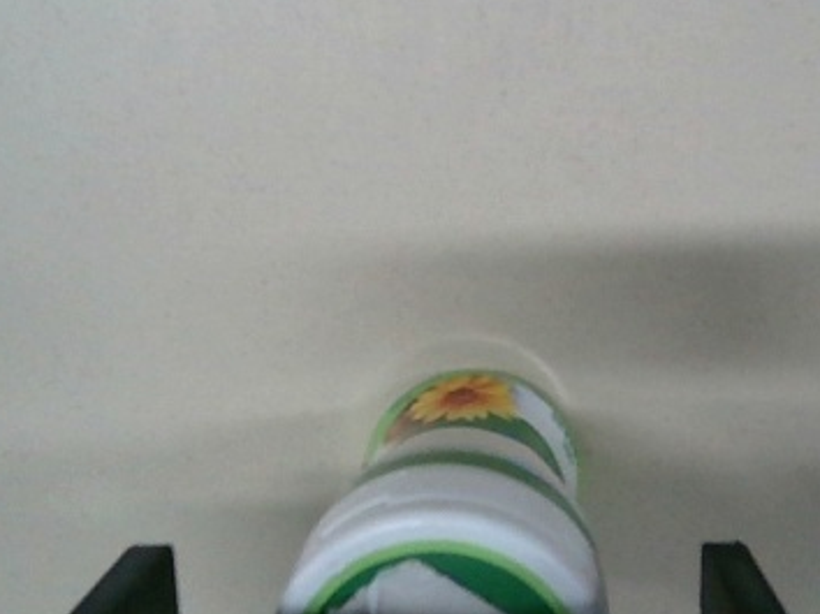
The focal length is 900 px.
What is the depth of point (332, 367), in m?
0.216
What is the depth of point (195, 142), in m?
0.209
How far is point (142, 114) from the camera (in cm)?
20.9
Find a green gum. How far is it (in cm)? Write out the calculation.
Location: (450, 603)
Edges: (288, 583), (603, 583)
Size in the image = 603 − 288 = 315 px
True size ≈ 4.8 cm
Distance = focal length × true size / size in the image = 900 × 4.8 / 315 = 13.7 cm
